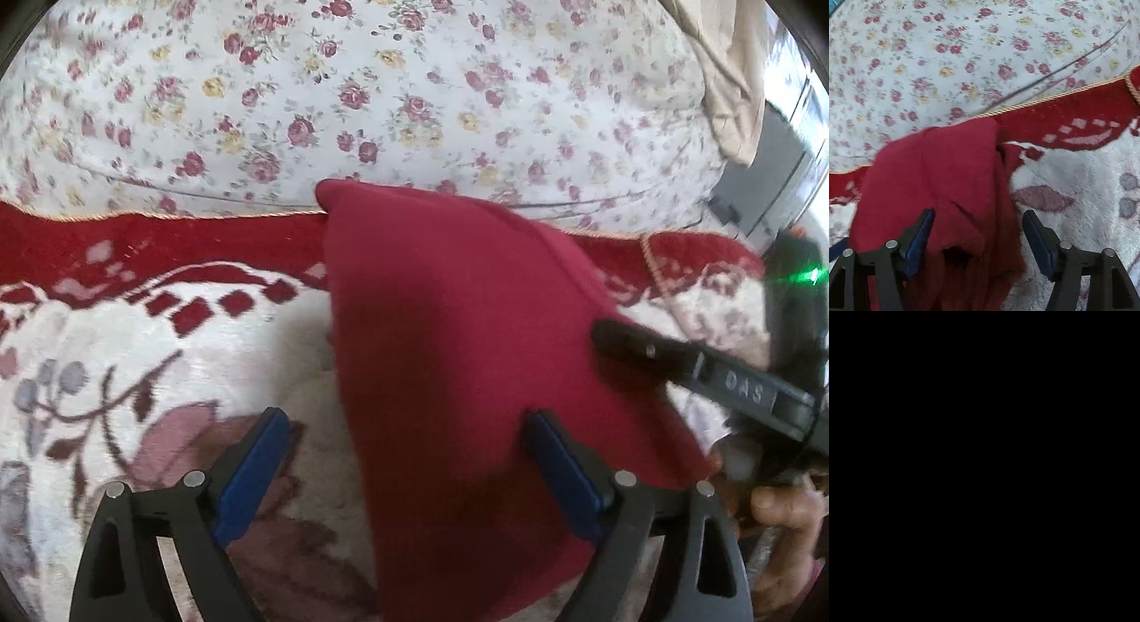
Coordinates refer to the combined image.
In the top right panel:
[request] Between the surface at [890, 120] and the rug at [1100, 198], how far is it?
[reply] 15 in.
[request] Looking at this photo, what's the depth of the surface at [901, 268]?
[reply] 2 in.
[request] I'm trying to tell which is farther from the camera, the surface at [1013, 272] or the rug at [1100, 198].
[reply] The rug at [1100, 198].
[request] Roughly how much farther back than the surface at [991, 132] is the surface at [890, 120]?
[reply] 6 in.
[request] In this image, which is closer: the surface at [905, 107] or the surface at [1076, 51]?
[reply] The surface at [1076, 51].
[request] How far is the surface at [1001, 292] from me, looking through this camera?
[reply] 4 in.
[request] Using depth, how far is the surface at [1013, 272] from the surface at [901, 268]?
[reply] 3 in.
